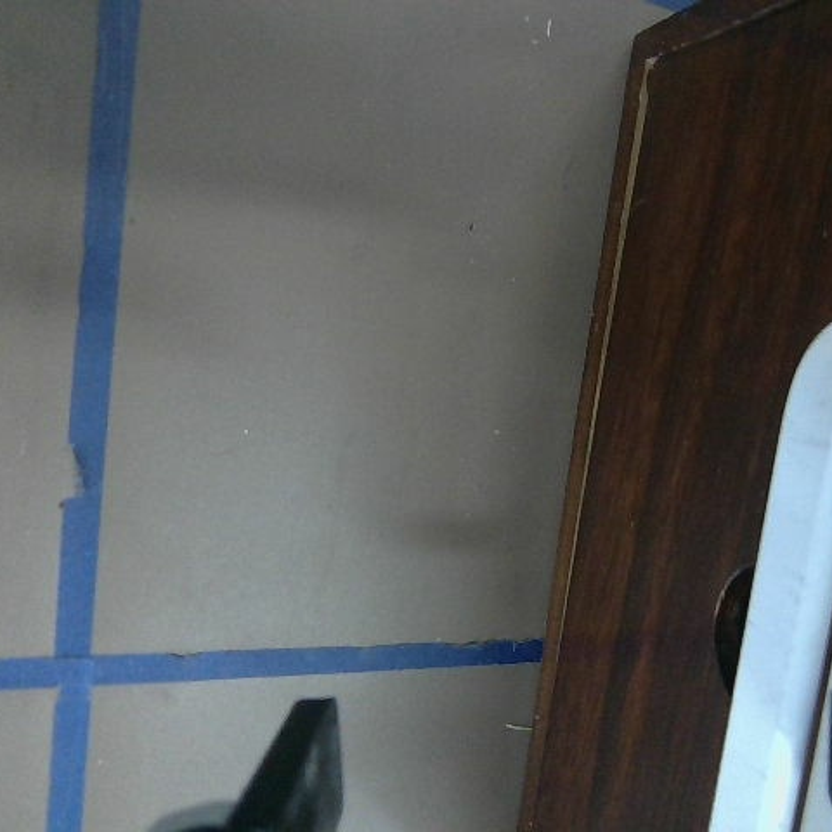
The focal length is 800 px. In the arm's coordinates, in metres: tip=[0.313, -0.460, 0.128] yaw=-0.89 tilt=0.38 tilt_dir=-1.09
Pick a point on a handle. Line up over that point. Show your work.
Handle: pixel (829, 572)
Spot straight below the gripper: (417, 527)
Error right in the image ≈ 0.027 m
Error up in the image ≈ 0.038 m (measured parallel to the ground, though from here the point appears below the landing spot)
Image right, in the arm's axes = (cos(yaw), sin(yaw)) = (cos(-0.89), sin(-0.89)) = (0.629, -0.777)
Image up, in the arm's axes = (-sin(yaw), cos(yaw)) = (0.777, 0.629)
Move = error right × image right + error up × image up = 0.027 × (0.629, -0.777) + 0.038 × (0.777, 0.629) = (0.047, 0.003) m
Target = tip + move = (0.313, -0.460) + (0.047, 0.003) = (0.360, -0.457) m
Length of the move = √(0.047² + 0.003²) = 0.047 m
Lined up to begin with (within 0.02 m)? 0.047 ≥ 0.02, so no
